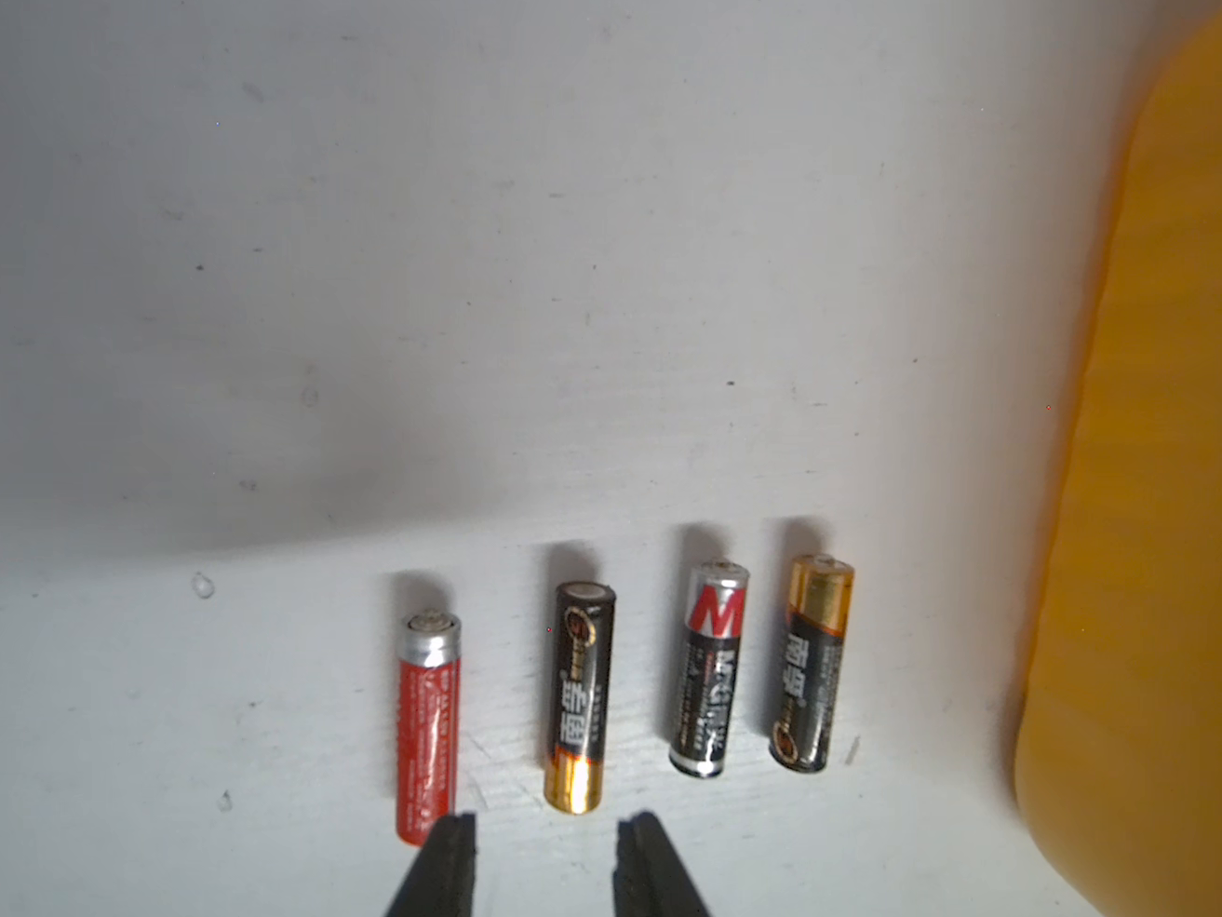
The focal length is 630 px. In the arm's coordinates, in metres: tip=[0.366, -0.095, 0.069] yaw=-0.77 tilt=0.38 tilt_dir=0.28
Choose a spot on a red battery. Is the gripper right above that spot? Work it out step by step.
Red battery: at (428, 721)
Where the gripper would land: (506, 675)
Error right in the picture ~ -0.018 m
Error up in the picture ~ -0.004 m
Picture right, in the arm's axes = (cos(yaw), sin(yaw)) = (cos(-0.77), sin(-0.77)) = (0.718, -0.696)
Picture up, in the arm's axes = (-sin(yaw), cos(yaw)) = (0.696, 0.718)
Move = error right * picture right + error up * picture up = -0.018 * (0.718, -0.696) + (-0.004) * (0.696, 0.718) = (-0.016, 0.010) m
Target = tip + move = (0.366, -0.095) + (-0.016, 0.010) = (0.350, -0.085) m
Distance to move = sqrt((-0.016)**2 + 0.010**2) = 0.019 m
Lined up (within 0.02 m)? 0.019 < 0.02, so yes
